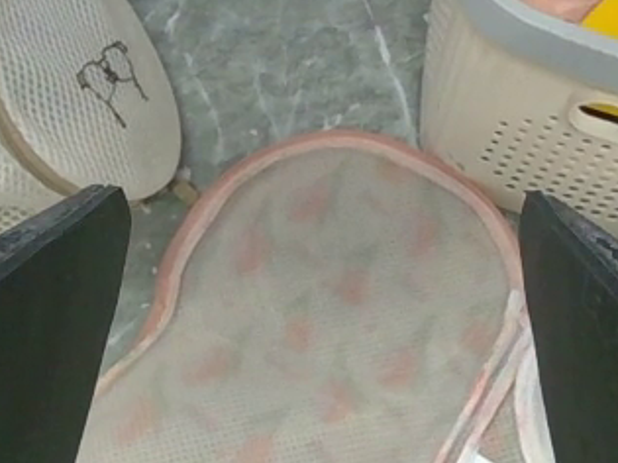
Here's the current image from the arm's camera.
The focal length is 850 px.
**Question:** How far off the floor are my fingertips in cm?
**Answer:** To bring its tips level with the floor, the hand must descend 33.4 centimeters.

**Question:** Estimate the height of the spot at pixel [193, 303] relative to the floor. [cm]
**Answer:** The spot at pixel [193, 303] is 0.0 centimeters above the floor.

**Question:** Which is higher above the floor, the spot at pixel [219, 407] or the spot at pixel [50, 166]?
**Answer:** The one that's higher is the spot at pixel [50, 166].

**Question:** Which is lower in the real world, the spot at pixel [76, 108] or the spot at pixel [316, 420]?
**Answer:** The one that's lower is the spot at pixel [316, 420].

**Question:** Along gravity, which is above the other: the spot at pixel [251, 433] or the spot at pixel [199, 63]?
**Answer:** The one that's higher is the spot at pixel [251, 433].

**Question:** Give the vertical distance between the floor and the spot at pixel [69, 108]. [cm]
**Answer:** Measured up from the floor, the spot at pixel [69, 108] is at 9.3 centimeters.

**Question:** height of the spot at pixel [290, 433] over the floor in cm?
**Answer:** The spot at pixel [290, 433] is 2.9 centimeters above the floor.

